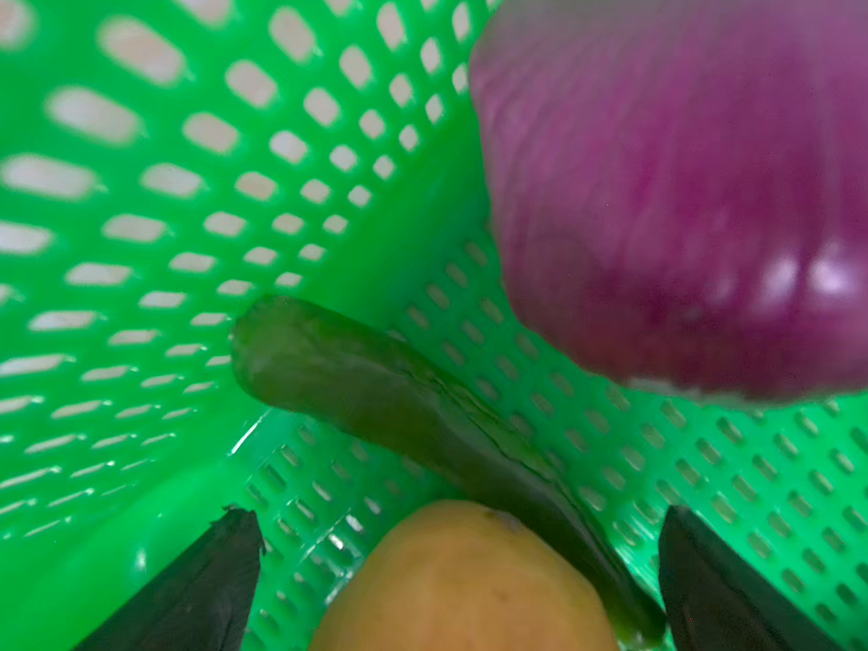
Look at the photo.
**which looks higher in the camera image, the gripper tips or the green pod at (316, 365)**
The green pod at (316, 365) is higher in the camera image.

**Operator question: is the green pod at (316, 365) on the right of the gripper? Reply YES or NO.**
NO.

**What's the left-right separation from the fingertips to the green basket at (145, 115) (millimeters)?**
Approximately 31 mm left.

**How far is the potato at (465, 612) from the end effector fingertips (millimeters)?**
Estimated at 26 mm.

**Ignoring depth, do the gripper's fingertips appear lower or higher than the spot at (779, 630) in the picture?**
In the picture, the gripper's fingertips appear higher than the spot at (779, 630).

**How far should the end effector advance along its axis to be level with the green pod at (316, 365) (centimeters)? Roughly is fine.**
Looks like 1 cm.

